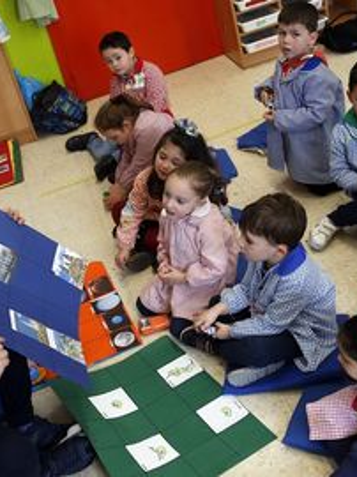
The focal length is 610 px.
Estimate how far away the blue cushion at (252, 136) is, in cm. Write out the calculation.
Edge pixels: (236, 139), (267, 139)
True size ≈ 18.9 cm
Apparent size = 267 - 236 = 31 px
Depth = focal length * true size / apparent size = 610 * 18.9 / 31 = 371.9 cm
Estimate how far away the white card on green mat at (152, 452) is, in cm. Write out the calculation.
Edge pixels: (125, 447), (179, 455)
True size ≈ 18.7 cm
Apparent size = sqrt((179 - 125)^2 + (455 - 447)^2) = 55 px
Depth = focal length * true size / apparent size = 610 * 18.7 / 55 = 207.4 cm
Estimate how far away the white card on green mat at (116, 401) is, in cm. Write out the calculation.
Edge pixels: (88, 397), (138, 409)
True size ≈ 18.9 cm
Apparent size = sqrt((138 - 88)^2 + (409 - 397)^2) = 51 px
Depth = focal length * true size / apparent size = 610 * 18.9 / 51 = 226.1 cm
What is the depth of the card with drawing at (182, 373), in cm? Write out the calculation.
Edge pixels: (163, 380), (195, 360)
True size ≈ 14.7 cm
Apparent size = sqrt((195 - 163)^2 + (380 - 360)^2) = 38 px
Depth = focal length * true size / apparent size = 610 * 14.7 / 38 = 236.0 cm
